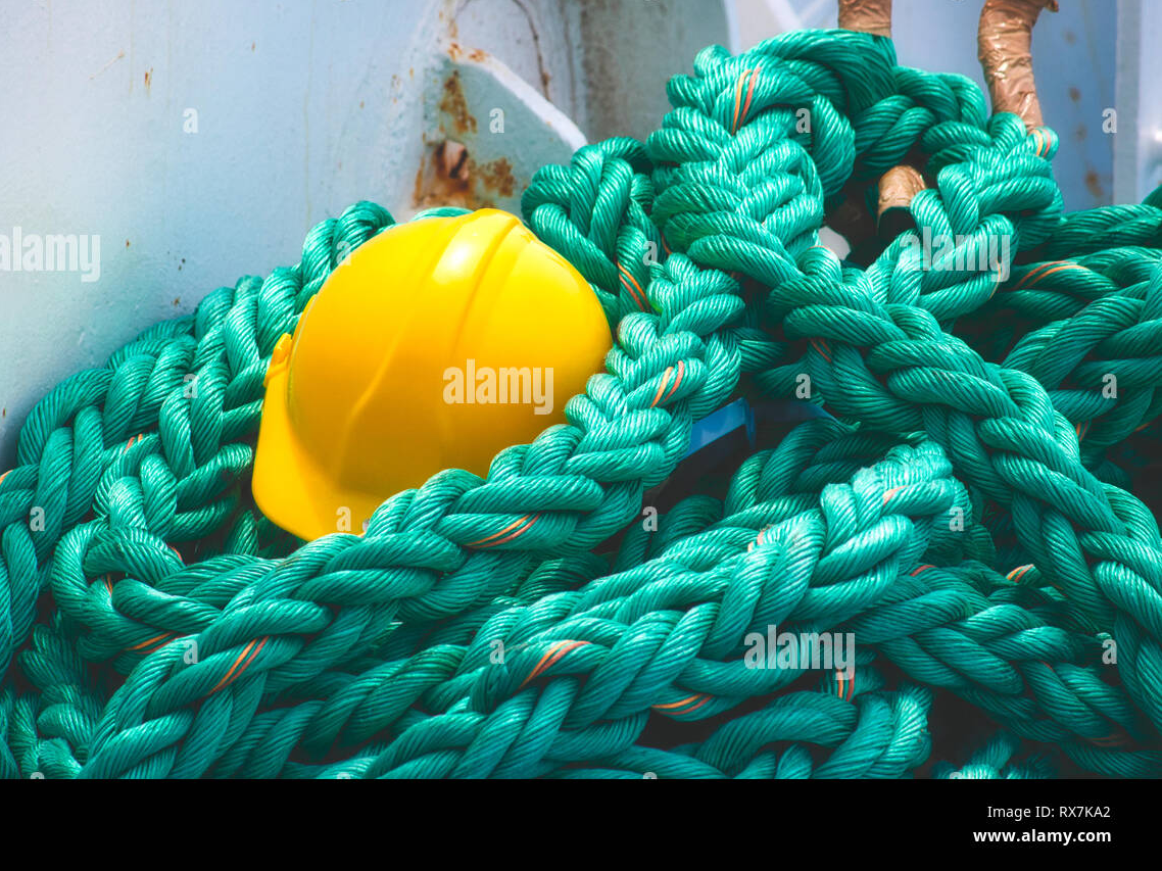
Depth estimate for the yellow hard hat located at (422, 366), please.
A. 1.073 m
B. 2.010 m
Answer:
A.
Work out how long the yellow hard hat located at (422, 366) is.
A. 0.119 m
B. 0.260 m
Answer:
B.
